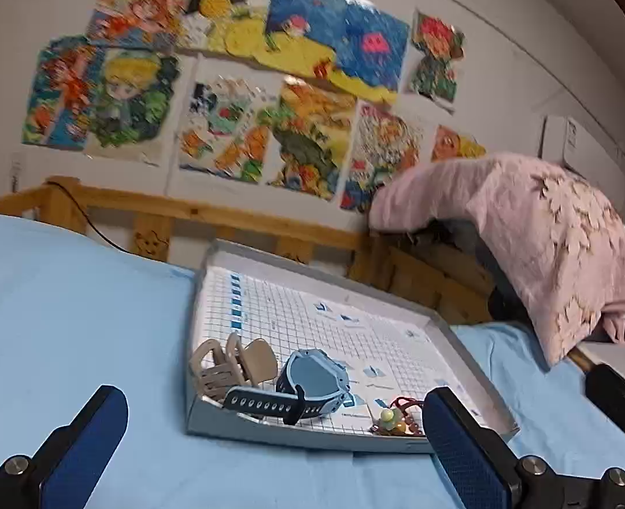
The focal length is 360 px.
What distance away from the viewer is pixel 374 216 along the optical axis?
3.604 feet

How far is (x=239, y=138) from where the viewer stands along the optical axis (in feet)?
3.417

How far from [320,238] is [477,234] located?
1.837ft

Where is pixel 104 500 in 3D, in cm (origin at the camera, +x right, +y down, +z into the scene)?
(-11.2, 13.4, 13.6)

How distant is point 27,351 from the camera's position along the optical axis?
168 millimetres

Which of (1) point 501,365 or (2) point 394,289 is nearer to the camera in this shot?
(1) point 501,365

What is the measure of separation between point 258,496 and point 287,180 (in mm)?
1011

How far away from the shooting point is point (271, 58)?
3.260ft

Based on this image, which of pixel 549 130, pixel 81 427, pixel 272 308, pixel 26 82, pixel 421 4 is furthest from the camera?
pixel 549 130

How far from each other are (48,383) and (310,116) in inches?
41.94

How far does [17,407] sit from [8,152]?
114.0cm

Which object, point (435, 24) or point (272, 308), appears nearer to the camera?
point (272, 308)

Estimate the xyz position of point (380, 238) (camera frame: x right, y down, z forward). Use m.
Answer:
(0.224, -0.053, 1.166)

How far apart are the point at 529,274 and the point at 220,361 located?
22.14 inches

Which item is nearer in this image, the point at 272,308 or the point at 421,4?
the point at 272,308

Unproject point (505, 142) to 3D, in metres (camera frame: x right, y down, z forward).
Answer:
(0.834, -0.492, 1.322)

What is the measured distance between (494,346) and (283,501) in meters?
0.422

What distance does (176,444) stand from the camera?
20.0 cm

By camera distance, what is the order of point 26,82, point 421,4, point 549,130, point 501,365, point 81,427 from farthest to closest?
point 549,130
point 421,4
point 26,82
point 501,365
point 81,427

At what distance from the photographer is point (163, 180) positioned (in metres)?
1.010

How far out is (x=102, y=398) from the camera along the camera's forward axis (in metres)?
0.082

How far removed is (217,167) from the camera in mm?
1047

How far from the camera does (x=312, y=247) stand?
1.149 metres
